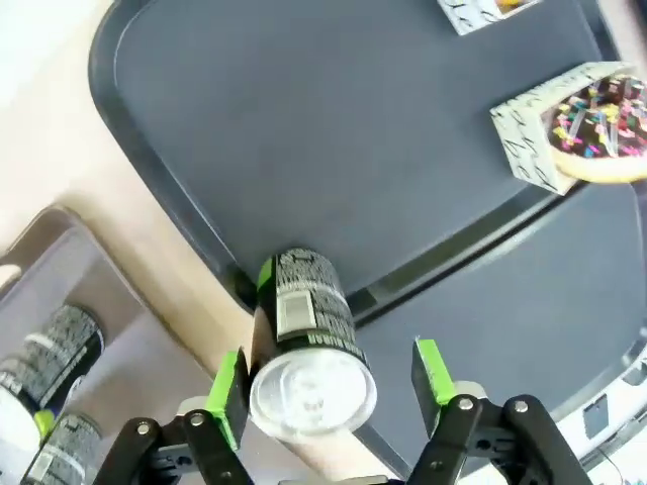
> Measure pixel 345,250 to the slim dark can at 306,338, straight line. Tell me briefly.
~11.4cm
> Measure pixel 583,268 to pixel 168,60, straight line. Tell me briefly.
~35.2cm
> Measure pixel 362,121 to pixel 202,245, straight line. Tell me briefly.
~12.7cm
